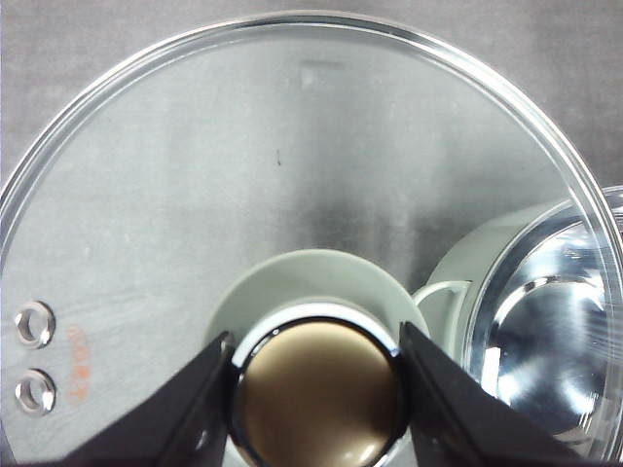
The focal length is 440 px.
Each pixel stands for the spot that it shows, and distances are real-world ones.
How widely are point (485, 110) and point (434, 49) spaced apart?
29.2cm

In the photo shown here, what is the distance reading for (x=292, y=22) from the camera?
0.175 metres

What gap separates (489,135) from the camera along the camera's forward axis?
0.433 m

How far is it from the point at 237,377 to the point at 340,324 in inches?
0.96

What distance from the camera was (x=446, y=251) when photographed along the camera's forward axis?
41.4 cm

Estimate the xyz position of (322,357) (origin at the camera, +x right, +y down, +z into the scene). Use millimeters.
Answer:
(0, 26, 93)

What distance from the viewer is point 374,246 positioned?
41.2 cm

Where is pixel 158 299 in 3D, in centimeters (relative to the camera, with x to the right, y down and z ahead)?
(-14.8, 5.9, 39.7)

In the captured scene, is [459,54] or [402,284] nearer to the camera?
[459,54]

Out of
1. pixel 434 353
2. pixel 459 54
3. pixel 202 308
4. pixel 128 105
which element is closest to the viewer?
pixel 434 353

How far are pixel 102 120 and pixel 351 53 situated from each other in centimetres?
24.9

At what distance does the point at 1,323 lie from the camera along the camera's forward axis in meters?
0.387

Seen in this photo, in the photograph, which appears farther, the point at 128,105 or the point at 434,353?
the point at 128,105

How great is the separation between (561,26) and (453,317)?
0.356 metres

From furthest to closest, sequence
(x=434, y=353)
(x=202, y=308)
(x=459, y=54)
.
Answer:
1. (x=202, y=308)
2. (x=459, y=54)
3. (x=434, y=353)

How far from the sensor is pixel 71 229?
40.3 centimetres

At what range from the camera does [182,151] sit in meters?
0.420

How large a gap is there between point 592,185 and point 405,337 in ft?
0.387

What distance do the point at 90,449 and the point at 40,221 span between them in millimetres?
410

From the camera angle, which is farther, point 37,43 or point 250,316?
point 37,43

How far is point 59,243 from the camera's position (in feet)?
1.314

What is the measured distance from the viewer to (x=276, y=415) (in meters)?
0.091

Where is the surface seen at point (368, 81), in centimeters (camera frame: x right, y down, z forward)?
(4.4, -15.0, 43.9)
